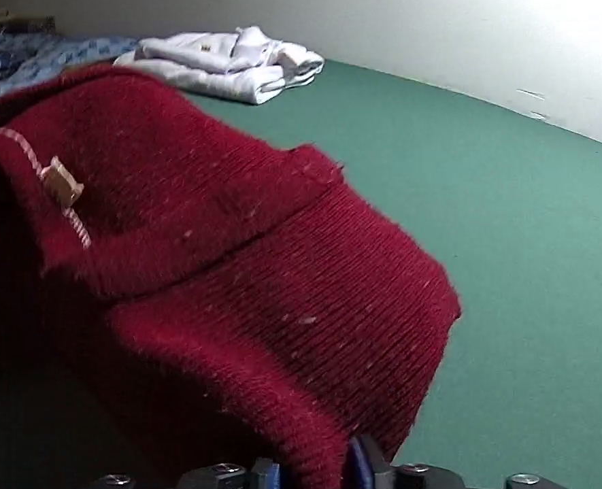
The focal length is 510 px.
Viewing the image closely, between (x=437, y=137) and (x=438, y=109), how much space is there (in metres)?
0.107

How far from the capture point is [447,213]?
15.58 inches

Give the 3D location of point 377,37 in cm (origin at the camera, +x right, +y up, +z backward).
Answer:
(11.0, 31.4, -71.6)

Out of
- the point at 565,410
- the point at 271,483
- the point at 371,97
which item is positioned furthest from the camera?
the point at 371,97

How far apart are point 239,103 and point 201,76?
5.6 cm

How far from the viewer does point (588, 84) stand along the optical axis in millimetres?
569

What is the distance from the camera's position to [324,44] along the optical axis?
0.769 meters

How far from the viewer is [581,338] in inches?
10.94

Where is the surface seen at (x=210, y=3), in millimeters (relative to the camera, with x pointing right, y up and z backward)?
(-164, 443, -843)

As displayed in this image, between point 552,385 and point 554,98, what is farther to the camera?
point 554,98

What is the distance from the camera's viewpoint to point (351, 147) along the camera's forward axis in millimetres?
495

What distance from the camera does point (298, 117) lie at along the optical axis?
0.550 m

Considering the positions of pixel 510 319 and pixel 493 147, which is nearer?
pixel 510 319

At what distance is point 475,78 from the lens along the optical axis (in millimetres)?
661

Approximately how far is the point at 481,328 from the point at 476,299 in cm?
2.8

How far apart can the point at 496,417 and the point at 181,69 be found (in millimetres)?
516

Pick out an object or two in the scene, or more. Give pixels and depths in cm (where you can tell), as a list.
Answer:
- blue patterned cloth (30, 56): 88.7 cm
- sweater (207, 231)

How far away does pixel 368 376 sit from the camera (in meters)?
0.142
